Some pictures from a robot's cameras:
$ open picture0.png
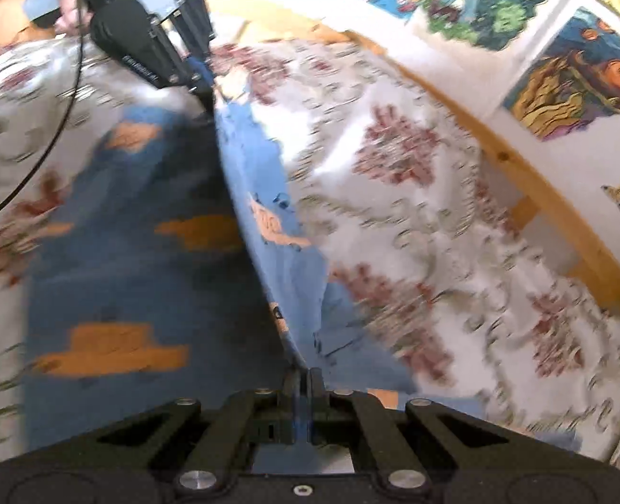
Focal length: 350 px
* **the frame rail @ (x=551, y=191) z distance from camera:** 24 inches.
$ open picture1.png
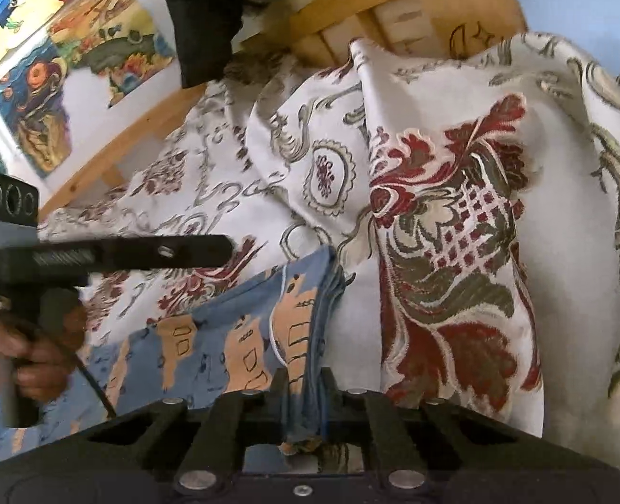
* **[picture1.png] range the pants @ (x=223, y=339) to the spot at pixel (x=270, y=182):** 8 inches.
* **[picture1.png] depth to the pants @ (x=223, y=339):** 9 inches.
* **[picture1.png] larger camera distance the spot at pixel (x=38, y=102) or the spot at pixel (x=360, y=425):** The spot at pixel (x=38, y=102).
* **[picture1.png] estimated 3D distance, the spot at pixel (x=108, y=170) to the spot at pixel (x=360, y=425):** 39 inches.
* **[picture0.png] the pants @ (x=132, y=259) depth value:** 10 inches.
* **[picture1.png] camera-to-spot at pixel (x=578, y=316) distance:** 3 inches.
